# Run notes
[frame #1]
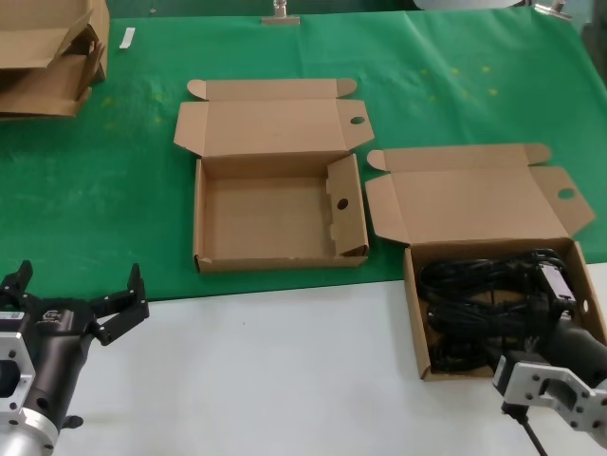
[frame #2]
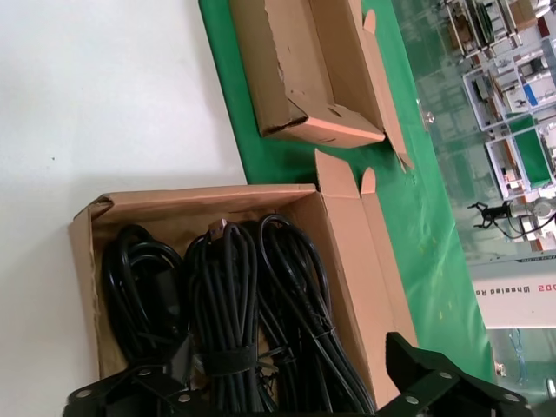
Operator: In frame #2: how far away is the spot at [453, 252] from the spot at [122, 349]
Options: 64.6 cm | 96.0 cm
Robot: 64.6 cm
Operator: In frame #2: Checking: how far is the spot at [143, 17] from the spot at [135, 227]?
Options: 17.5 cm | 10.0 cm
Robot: 17.5 cm
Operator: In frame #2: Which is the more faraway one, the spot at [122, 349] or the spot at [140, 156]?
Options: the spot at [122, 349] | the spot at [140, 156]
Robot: the spot at [140, 156]
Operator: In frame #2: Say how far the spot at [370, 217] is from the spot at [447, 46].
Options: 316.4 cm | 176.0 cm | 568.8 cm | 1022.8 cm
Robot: 568.8 cm
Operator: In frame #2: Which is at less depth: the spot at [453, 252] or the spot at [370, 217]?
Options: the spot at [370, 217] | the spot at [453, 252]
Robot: the spot at [370, 217]
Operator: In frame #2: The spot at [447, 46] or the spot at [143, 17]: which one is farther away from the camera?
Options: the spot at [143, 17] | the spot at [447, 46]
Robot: the spot at [447, 46]
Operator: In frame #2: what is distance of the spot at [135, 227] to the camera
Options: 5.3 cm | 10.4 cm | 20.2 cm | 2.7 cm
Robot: 20.2 cm
